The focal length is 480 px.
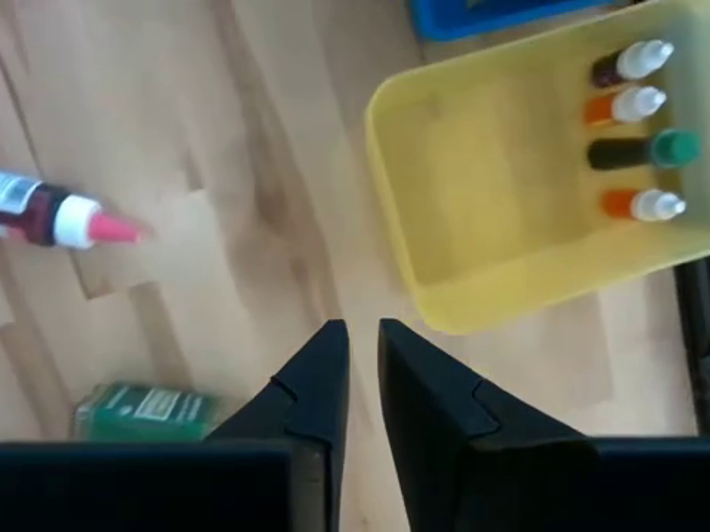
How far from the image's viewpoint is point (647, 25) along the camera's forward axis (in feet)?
0.81

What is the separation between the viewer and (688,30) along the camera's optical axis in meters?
0.24

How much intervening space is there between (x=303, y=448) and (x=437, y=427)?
0.116 ft

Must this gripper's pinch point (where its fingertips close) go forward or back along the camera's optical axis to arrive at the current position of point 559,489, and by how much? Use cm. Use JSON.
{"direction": "back", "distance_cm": 6.8}

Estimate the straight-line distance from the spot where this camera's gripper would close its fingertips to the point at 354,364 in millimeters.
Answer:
200

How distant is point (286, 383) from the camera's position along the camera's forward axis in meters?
0.07

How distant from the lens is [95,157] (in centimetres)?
26.6

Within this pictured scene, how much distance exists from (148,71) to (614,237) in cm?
29.6

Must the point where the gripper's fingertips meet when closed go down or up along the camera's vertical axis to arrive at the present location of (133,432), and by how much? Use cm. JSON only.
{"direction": "down", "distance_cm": 7.1}

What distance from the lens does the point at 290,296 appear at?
29.3cm

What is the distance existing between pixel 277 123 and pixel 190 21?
7.3cm

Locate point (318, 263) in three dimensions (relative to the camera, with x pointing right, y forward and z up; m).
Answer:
(-0.022, 0.292, 0.001)

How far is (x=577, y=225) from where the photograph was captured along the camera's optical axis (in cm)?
31.0

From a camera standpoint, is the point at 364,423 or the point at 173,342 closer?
the point at 173,342

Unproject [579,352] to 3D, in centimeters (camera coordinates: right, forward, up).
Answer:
(14.6, 32.3, -5.7)

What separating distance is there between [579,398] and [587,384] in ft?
0.04

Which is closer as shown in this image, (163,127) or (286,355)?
(163,127)

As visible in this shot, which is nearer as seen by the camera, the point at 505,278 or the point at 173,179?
the point at 173,179

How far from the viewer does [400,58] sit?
280mm

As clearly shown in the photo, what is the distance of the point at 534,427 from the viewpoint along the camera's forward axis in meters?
0.06

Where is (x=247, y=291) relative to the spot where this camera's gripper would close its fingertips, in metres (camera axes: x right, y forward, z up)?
(-0.069, 0.179, 0.003)

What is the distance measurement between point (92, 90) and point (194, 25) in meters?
0.07

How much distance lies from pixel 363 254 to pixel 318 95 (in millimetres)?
97

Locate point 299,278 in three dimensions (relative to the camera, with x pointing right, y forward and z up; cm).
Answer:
(-3.4, 29.2, -0.8)

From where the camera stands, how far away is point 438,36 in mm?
226
